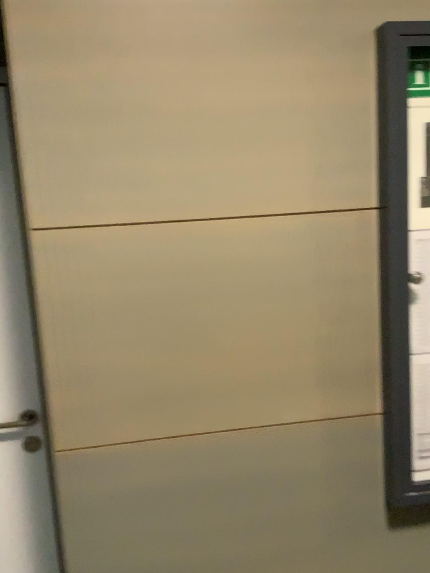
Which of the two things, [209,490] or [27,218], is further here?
[209,490]

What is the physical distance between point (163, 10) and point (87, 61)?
196mm

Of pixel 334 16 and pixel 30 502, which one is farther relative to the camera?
pixel 30 502

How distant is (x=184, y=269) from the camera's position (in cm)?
139

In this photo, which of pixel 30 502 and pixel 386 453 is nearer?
pixel 386 453

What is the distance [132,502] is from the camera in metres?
1.44

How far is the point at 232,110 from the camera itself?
1.36 m

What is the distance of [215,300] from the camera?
1.41 meters

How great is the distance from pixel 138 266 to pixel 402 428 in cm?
73

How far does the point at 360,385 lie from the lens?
1478 millimetres

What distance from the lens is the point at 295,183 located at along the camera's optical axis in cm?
140

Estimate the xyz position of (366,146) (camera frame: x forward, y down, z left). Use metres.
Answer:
(1.40, -0.32, -0.35)

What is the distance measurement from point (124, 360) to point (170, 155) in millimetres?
471

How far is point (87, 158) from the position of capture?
1.33 m

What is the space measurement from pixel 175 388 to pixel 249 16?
2.77 feet

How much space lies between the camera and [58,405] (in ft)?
4.55

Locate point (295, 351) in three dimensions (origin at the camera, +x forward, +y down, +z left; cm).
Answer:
(145, 16, -19)

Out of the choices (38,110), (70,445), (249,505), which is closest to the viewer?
(38,110)

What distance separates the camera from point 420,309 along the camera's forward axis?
1.46m

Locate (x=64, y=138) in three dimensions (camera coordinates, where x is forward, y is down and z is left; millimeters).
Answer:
(1318, -314, 319)

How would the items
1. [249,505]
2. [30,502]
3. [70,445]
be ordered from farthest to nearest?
[30,502] > [249,505] > [70,445]

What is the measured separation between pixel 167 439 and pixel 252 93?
82cm

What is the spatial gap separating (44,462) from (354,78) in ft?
4.68
